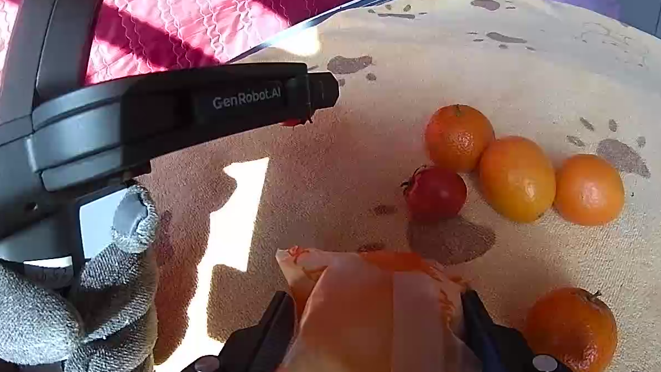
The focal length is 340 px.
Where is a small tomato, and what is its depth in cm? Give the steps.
Position in the image: (436, 193)
Opposite edges: (406, 202), (466, 184)
Size in pixels = √((466 - 406)² + (202 - 184)²) = 63 px
True size ≈ 3.1 cm
Depth = focal length · true size / size in pixels = 340 · 3.1 / 63 = 16.7 cm
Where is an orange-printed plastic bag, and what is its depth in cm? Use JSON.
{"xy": [371, 359], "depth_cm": 8.3}
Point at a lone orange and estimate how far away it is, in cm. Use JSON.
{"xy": [571, 330], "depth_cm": 9.6}
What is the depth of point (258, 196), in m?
0.192
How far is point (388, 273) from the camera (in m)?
0.103
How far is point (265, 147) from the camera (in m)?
0.223
